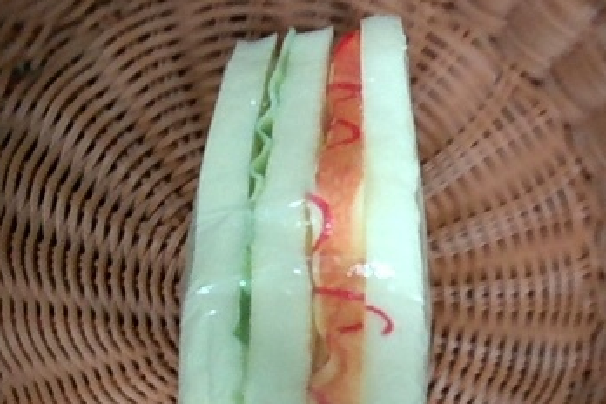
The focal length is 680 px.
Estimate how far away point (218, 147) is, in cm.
14.6
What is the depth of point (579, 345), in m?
0.231
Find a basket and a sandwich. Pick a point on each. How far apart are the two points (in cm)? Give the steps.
Basket: at (28, 213), depth ~ 22.4 cm
Sandwich: at (310, 302), depth ~ 12.6 cm
Offset in the image plane ~ 10.8 cm
Depth offset = 22.4 - 12.6 = 9.8 cm
Total distance = sqrt(offset in the image plane**2 + depth offset**2) = sqrt(10.8**2 + 9.8**2) = 14.6 cm
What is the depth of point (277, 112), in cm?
14.9
